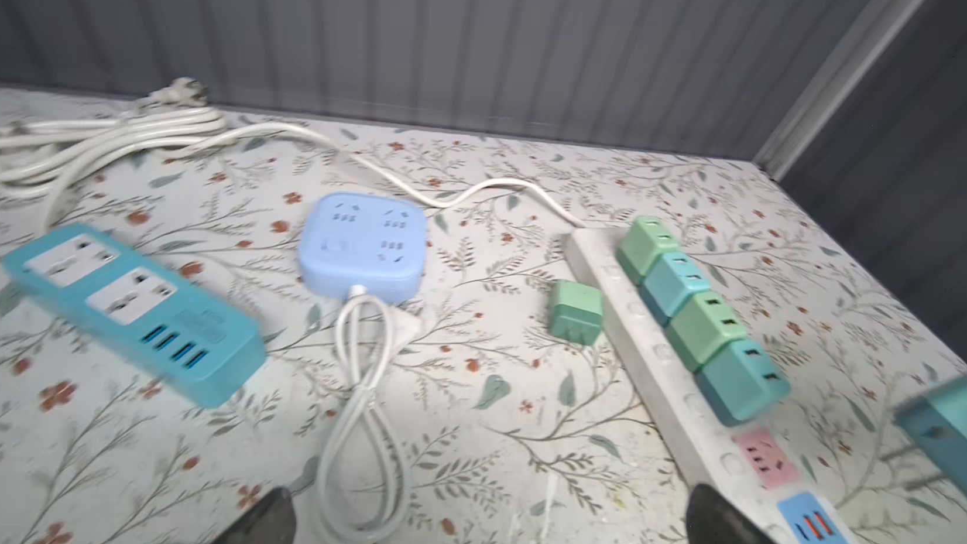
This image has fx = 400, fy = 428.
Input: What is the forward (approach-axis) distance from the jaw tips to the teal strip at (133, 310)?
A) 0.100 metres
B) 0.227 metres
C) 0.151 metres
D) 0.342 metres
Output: C
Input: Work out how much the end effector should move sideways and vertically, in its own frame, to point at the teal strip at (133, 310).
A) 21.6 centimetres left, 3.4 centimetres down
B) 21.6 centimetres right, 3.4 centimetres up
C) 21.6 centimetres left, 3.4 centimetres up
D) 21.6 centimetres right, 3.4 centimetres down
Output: A
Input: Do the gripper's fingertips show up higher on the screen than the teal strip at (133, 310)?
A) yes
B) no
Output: B
